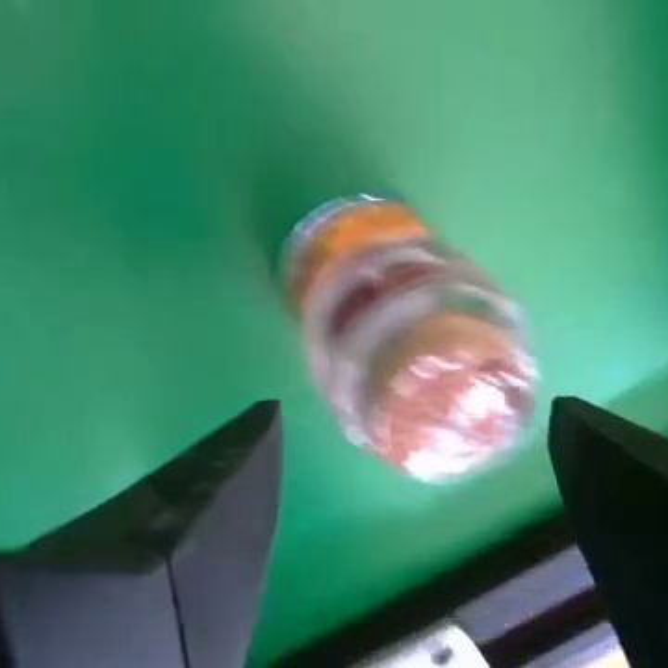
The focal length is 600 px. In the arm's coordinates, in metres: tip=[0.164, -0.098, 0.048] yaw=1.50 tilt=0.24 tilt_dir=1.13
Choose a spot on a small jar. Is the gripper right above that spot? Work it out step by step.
Small jar: pixel (409, 340)
Spot straight below the gripper: (413, 437)
Offset right in the picture ≈ 0.000 m
Offset up in the picture ≈ 0.017 m
Picture right, in the arm's axes = (cos(yaw), sin(yaw)) = (cos(1.50), sin(1.50)) = (0.071, 0.997)
Picture up, in the arm's axes = (-sin(yaw), cos(yaw)) = (-0.997, 0.071)
Move = offset right × picture right + offset up × picture up = 0.000 × (0.071, 0.997) + 0.017 × (-0.997, 0.071) = (-0.017, 0.001) m
Goal = tip + move = (0.164, -0.098) + (-0.017, 0.001) = (0.147, -0.097) m
Length of the move = √((-0.017)² + 0.001²) = 0.017 m
Lined up (within 0.02 m)? 0.017 < 0.02, so yes
